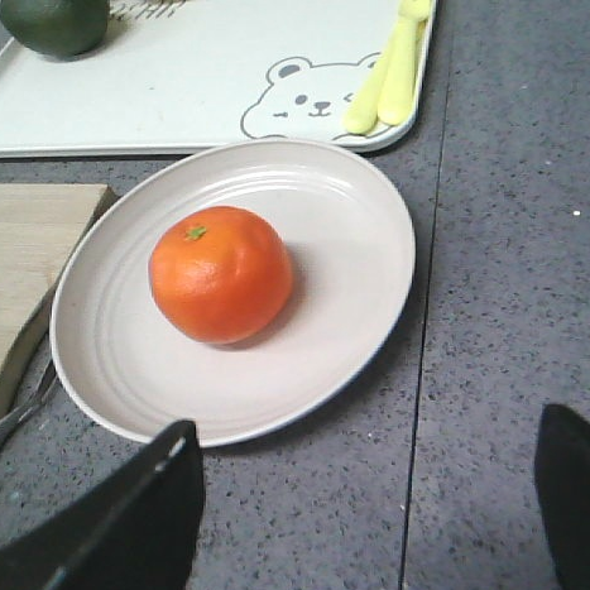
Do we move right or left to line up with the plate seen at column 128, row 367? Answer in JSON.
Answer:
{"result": "left"}
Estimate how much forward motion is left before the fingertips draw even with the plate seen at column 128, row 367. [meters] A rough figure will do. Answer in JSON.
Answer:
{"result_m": 0.20}
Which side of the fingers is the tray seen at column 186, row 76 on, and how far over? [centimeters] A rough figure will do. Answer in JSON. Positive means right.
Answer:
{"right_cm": -15}
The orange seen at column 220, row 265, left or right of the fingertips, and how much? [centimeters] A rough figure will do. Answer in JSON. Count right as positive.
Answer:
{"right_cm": -7}
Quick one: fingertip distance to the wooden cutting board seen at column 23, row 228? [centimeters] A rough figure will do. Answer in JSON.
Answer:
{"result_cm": 37}
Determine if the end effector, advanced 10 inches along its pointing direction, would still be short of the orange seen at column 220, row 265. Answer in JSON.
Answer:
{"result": false}
